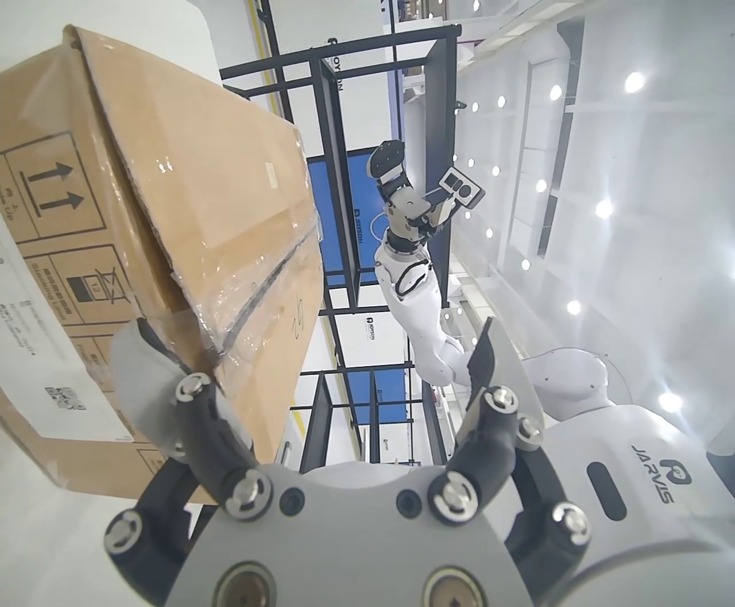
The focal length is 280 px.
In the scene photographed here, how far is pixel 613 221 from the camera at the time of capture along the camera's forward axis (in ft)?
10.028

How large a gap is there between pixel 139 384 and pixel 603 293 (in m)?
4.609

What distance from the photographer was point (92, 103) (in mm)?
76

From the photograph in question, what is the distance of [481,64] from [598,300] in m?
4.174

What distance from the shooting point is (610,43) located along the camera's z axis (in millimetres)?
2559

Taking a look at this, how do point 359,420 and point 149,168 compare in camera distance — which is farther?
point 359,420

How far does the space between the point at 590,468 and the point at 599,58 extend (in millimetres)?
4628

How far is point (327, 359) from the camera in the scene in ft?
11.455

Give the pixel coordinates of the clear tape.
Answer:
(252,282)

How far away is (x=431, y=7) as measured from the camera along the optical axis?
347.7 centimetres

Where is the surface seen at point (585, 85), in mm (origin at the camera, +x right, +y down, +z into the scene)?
(2849, -2698, 3035)

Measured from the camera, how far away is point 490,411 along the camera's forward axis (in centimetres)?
7.5

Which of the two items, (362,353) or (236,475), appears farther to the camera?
(362,353)

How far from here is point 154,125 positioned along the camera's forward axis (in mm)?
99

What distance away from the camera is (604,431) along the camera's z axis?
1.153 ft

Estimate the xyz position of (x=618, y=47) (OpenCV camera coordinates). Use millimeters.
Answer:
(2840, -2762, 2490)

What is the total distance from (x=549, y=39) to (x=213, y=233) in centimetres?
536.9

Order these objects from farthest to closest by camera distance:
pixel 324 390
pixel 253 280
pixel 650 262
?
1. pixel 650 262
2. pixel 324 390
3. pixel 253 280
